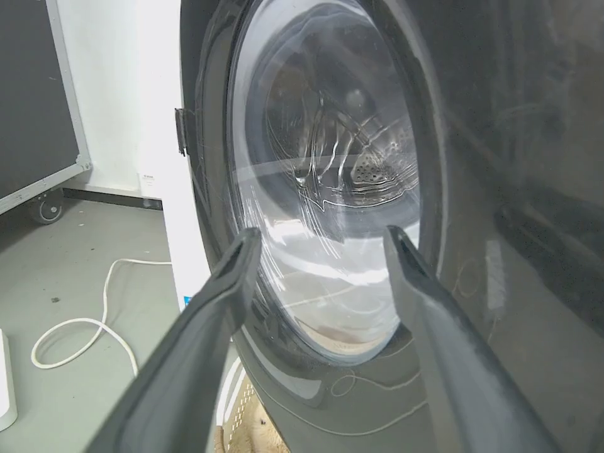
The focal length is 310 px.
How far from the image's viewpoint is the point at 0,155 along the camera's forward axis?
841 mm

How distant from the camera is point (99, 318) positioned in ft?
2.440

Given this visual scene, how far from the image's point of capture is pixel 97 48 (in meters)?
0.943

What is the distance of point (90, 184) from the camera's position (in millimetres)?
1199

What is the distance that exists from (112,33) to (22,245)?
0.698 metres

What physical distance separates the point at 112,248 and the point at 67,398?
1.633ft

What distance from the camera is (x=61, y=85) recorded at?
0.971m

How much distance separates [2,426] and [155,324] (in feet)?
0.943

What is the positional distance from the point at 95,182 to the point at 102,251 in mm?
372

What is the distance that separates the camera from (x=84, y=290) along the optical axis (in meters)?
0.824

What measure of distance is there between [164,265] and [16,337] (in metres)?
0.342

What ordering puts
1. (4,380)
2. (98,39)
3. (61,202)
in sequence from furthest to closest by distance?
(61,202)
(98,39)
(4,380)

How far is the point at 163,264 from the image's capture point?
921 mm

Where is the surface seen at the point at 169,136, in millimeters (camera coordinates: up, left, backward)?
(129, 188, -450)

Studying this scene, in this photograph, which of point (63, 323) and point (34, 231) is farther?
point (34, 231)

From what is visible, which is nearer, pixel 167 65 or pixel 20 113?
pixel 167 65

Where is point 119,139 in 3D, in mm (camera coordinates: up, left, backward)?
(299, 624, -1091)

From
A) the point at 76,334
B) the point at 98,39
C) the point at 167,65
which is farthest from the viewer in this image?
the point at 98,39

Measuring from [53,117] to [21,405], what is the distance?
0.813 meters

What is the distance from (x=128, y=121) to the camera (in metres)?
1.053

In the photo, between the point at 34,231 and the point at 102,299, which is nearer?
the point at 102,299

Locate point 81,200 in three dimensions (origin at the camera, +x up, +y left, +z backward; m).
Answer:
(0.102, 0.854, -1.246)

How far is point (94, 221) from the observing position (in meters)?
1.118
